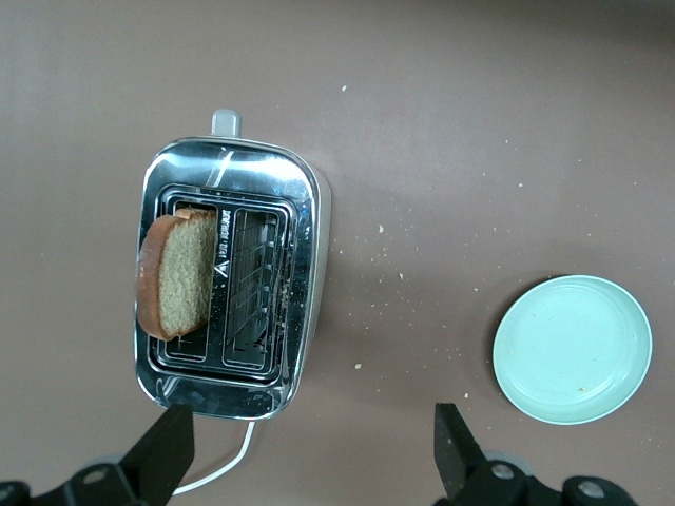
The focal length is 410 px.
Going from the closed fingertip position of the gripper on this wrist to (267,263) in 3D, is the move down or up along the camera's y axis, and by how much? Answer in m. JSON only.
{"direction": "up", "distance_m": 0.057}

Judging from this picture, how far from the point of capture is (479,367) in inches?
21.33

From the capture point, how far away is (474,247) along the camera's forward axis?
0.52 meters

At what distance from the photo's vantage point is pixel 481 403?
1.803 feet

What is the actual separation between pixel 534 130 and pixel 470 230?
142mm

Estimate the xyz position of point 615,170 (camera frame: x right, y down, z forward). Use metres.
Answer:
(0.339, -0.108, 0.500)

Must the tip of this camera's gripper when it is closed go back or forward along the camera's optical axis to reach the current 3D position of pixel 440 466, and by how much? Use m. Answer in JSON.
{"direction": "back", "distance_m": 0.024}

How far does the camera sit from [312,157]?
1.666 feet

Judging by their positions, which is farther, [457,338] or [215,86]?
[457,338]

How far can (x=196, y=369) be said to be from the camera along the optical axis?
0.36 metres

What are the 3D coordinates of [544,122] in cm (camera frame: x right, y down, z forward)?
(24.8, -16.4, 49.4)

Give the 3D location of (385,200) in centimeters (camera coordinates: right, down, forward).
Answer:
(5.6, -7.1, 51.3)

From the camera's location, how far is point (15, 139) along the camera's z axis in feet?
1.69

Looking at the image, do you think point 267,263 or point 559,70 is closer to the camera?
point 267,263

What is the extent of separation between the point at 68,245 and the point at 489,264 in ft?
1.80

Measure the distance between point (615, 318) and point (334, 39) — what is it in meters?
0.49

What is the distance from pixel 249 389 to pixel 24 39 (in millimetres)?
508

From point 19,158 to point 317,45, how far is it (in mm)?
405

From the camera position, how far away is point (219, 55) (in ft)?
1.61

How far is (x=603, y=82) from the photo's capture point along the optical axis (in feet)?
1.59

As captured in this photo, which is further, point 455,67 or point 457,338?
point 457,338

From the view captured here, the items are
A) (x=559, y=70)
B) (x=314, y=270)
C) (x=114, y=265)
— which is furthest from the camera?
(x=114, y=265)

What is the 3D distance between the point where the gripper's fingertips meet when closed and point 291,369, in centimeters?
20.1

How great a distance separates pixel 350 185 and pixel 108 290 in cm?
35.0

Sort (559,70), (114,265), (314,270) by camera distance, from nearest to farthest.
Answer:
1. (314,270)
2. (559,70)
3. (114,265)

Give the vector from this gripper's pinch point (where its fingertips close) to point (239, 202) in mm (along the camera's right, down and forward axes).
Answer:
(-73, -107, 171)

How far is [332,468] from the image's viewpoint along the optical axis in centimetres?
57.1
